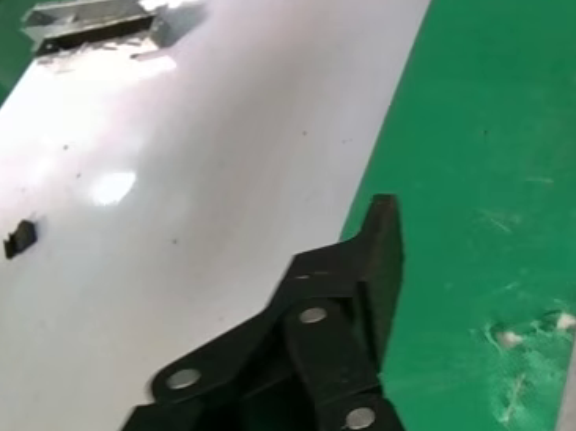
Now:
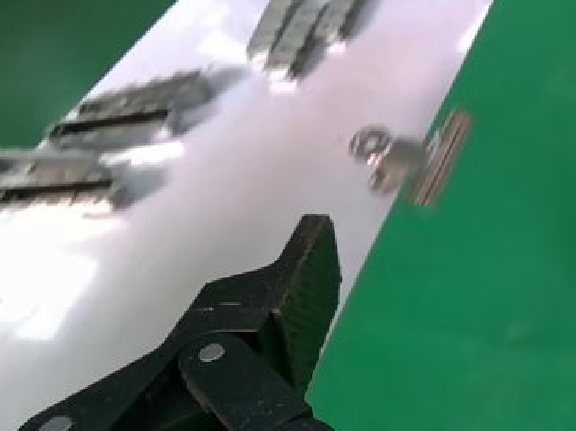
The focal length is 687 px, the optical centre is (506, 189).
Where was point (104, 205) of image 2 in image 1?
[149, 44]
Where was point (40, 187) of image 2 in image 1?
[84, 33]
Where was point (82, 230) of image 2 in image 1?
[132, 71]
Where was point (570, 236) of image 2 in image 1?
out of view
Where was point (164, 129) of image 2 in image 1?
out of view
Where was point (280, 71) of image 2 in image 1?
out of view
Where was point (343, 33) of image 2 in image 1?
out of view
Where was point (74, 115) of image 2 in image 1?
out of view
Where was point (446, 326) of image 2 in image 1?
[509, 83]
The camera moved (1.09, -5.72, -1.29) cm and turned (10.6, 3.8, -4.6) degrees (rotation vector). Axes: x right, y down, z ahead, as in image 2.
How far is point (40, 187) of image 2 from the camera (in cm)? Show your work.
Match in image 1: (84, 33)
Lens distortion: small
Without the rotation = (84, 33) rotated by (-10.6, -3.8, 4.6) degrees = (41, 123)
Parallax in y = 123 - 187 = -64 px
Pixels from centre = 123 - 189 = -66 px
Depth = (focal length · move down - pixels from centre · move ahead) / parallax = (687 · (-5.72) - (-66) · (-1.29)) / (-64) = (-3929.64 - 85.14) / (-64) = -4014.78 / (-64) = 62.7 cm
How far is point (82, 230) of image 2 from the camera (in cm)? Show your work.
Match in image 1: (132, 71)
Lens distortion: small
Without the rotation = (132, 71) rotated by (-10.6, -3.8, 4.6) degrees = (84, 165)
Parallax in y = 165 - 230 = -65 px
Pixels from centre = 165 - 189 = -24 px
Depth = (focal length · move down - pixels from centre · move ahead) / parallax = (687 · (-5.72) - (-24) · (-1.29)) / (-65) = (-3929.64 - 30.96) / (-65) = -3960.6 / (-65) = 60.9 cm
